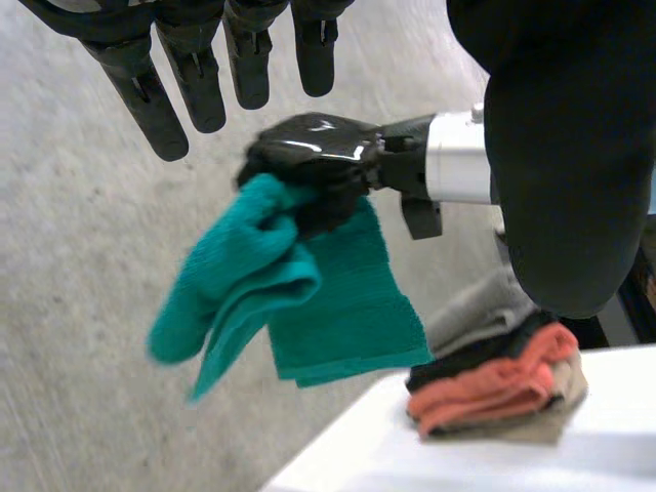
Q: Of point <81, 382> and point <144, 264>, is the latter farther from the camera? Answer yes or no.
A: yes
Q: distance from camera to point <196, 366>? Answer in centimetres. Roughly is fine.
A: That's 69 cm.
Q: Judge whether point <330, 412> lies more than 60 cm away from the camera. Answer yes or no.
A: yes
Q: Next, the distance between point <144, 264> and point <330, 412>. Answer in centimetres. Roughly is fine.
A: Around 48 cm.
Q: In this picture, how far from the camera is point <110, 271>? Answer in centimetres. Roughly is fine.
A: Around 64 cm.
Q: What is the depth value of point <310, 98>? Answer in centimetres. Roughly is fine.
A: Estimated at 111 cm.
